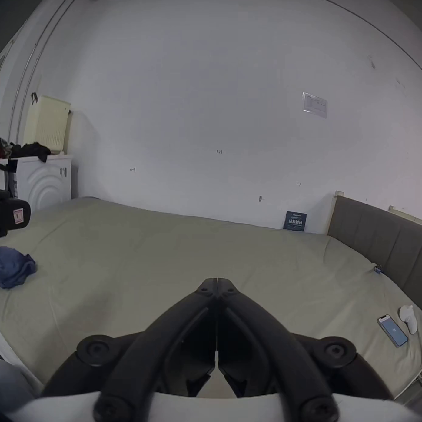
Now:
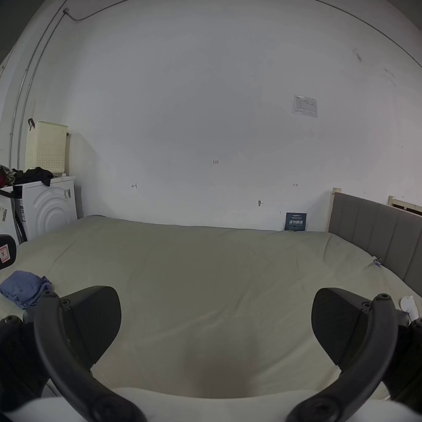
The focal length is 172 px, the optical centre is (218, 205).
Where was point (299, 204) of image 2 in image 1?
[300, 204]
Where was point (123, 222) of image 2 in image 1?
[118, 206]
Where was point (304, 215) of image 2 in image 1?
[304, 215]
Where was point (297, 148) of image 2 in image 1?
[303, 146]
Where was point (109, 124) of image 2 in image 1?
[113, 105]
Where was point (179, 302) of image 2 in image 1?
[170, 294]
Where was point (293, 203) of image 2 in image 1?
[294, 202]
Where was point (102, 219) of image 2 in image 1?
[97, 201]
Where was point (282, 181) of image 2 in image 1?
[285, 178]
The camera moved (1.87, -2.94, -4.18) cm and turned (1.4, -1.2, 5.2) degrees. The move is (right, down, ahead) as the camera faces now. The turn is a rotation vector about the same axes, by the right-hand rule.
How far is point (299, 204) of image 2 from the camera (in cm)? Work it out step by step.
In image 1: (300, 204)
Lens distortion: too large to triangulate
Depth ≈ 123.5 cm
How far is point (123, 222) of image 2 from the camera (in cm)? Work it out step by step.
In image 1: (118, 206)
Lens distortion: too large to triangulate
Depth ≈ 113.4 cm
